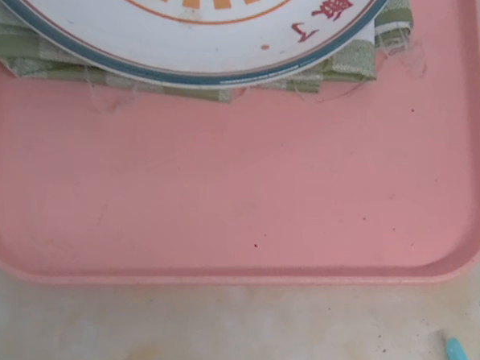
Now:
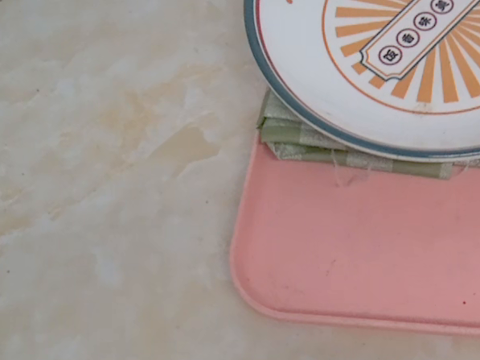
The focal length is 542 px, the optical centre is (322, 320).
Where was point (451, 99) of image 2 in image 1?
[223, 5]
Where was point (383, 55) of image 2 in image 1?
out of view
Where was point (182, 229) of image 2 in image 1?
out of view
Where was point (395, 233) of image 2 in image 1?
[177, 169]
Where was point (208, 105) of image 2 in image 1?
out of view
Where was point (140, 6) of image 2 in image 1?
out of view
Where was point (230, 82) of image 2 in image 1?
out of view
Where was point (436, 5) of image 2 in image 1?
out of view
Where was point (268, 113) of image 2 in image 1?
out of view
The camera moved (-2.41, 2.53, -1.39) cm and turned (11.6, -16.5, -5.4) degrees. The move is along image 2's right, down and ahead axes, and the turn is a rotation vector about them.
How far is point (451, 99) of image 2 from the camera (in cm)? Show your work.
Same point in image 1: (223, 5)
Lens distortion: small, but non-square pixels can throw off triangulation
Estimated depth: about 26.8 cm
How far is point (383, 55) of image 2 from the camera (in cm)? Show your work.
Same point in image 1: out of view, so can't triangulate
Estimated depth: about 28.1 cm
